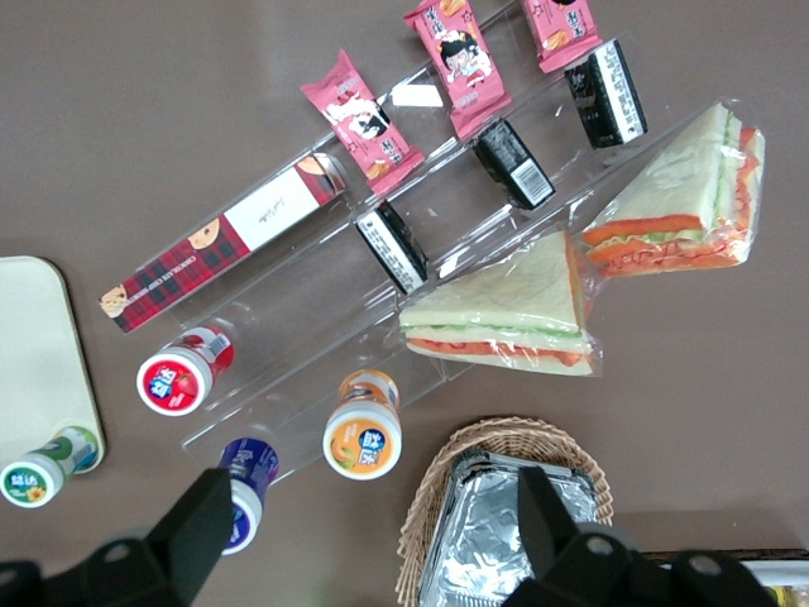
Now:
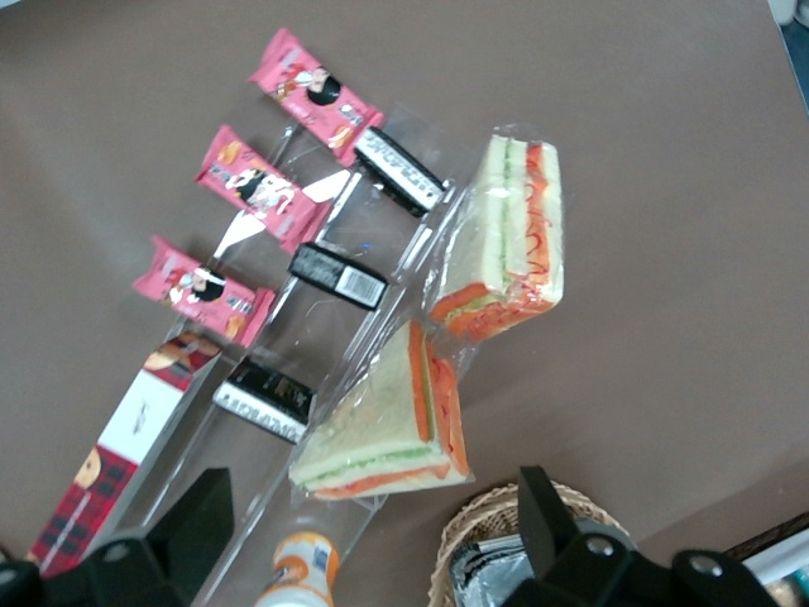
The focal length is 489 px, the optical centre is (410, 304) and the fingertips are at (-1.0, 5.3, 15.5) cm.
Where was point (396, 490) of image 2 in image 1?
[499, 363]
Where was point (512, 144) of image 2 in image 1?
[732, 118]
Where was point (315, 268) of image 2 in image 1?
[503, 147]
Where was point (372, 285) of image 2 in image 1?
[542, 185]
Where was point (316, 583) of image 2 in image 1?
[393, 411]
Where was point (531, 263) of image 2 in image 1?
[735, 221]
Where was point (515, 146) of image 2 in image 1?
[734, 120]
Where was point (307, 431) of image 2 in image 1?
[424, 287]
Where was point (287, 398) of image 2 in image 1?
[415, 252]
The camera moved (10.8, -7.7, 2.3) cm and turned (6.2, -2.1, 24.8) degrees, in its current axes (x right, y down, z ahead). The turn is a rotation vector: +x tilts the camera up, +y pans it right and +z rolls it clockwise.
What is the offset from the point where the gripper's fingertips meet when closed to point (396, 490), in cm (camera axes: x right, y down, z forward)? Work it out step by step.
In image 1: (499, 363)
Lens distortion: small
Without the rotation = (499, 363) rotated by (-6.2, 2.1, -24.8) degrees = (547, 369)
Parallax in x = 547 - 396 = 151 px
Pixels from centre = 547 - 410 = 137 px
Depth = (focal length * move right - pixels from centre * move ahead) / parallax = (489 * 10.8 - 137 * 2.3) / 151 = (5281.2 - 315.1) / 151 = 4966.1 / 151 = 32.9 cm
Right of the camera = (x - centre x) * depth / focal length = (396 - 410) * 32.9 / 489 = -0.9 cm
Down from the camera = (y - centre y) * depth / focal length = (490 - 304) * 32.9 / 489 = 12.5 cm
Offset = (right, down, depth) - fingertips = (-0.9, 12.5, 32.9) - (-1.0, 5.3, 15.5) = (0.1, 7.2, 17.4) cm
Would the fingertips close on that exact spot? no
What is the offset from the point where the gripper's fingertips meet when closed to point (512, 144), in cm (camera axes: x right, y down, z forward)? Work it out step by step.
In image 1: (732, 118)
Lens distortion: small
Without the rotation = (732, 118) rotated by (-6.2, 2.1, -24.8) degrees = (647, 55)
Parallax in x = 647 - 512 = 135 px
Pixels from centre = 647 - 410 = 237 px
Depth = (focal length * move right - pixels from centre * move ahead) / parallax = (489 * 10.8 - 237 * 2.3) / 135 = (5281.2 - 545.1) / 135 = 4736.1 / 135 = 35.1 cm
Right of the camera = (x - centre x) * depth / focal length = (512 - 410) * 35.1 / 489 = 7.3 cm
Down from the camera = (y - centre y) * depth / focal length = (144 - 304) * 35.1 / 489 = -11.5 cm
Offset = (right, down, depth) - fingertips = (7.3, -11.5, 35.1) - (-1.0, 5.3, 15.5) = (8.3, -16.8, 19.6) cm
Would the fingertips close on that exact spot? no
